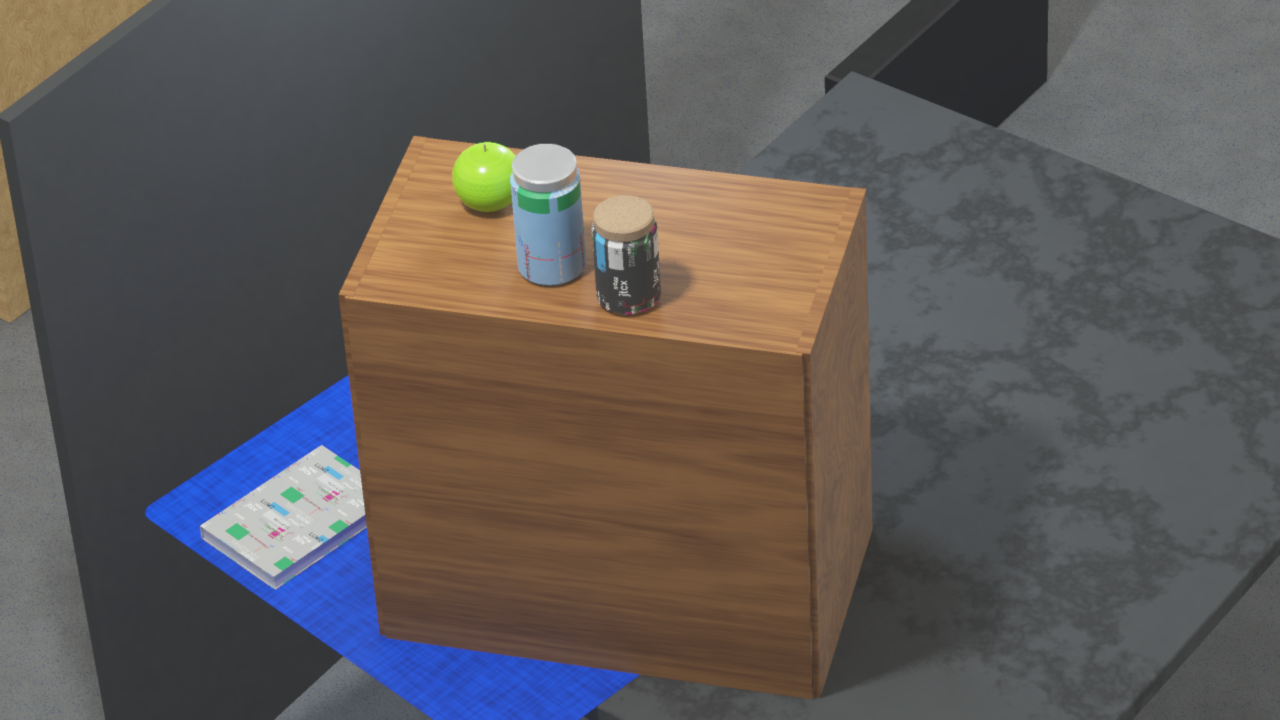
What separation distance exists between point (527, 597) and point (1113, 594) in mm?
667

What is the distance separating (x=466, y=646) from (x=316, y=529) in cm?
25.9

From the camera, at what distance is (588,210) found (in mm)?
4659

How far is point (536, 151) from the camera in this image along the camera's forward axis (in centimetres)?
451.2

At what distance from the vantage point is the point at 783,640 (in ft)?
15.53

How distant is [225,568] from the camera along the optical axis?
4989mm

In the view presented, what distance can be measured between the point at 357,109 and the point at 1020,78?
1585mm

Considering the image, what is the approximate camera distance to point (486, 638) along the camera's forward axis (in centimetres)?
484.7

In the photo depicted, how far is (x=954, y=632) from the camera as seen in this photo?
485.1 cm

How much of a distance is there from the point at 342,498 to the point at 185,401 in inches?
14.50

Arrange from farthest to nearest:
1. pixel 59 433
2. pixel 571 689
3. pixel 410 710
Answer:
pixel 410 710
pixel 59 433
pixel 571 689

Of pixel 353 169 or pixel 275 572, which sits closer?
pixel 275 572

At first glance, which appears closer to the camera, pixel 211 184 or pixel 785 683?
pixel 785 683

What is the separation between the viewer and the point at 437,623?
15.917 feet

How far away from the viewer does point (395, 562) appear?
4805 mm

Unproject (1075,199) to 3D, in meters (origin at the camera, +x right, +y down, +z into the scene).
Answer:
(0.547, -0.202, 5.434)

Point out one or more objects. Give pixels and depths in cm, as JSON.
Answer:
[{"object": "book", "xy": [291, 518], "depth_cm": 501.8}]

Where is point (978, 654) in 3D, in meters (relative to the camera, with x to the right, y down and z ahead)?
(0.377, 0.328, 4.823)
